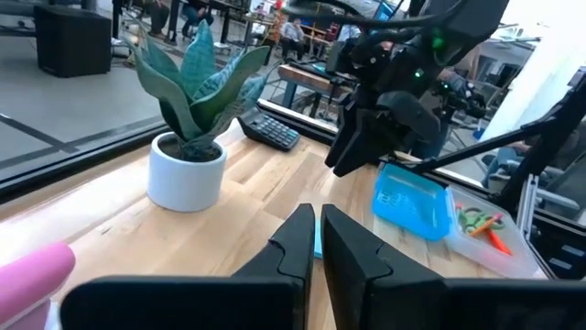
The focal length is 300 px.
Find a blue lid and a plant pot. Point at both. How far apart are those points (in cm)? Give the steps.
Blue lid: at (412, 203), depth: about 62.0 cm
Plant pot: at (184, 181), depth: about 37.3 cm
Difference across the image: about 38.9 cm
Depth difference = 62.0 - 37.3 = 24.7 cm
Straight-line distance = sqrt(difference across the image^2 + depth difference^2) = sqrt(38.9^2 + 24.7^2) = 46.1 cm
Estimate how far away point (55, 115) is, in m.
2.083
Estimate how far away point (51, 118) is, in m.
2.030
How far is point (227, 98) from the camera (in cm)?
32.8
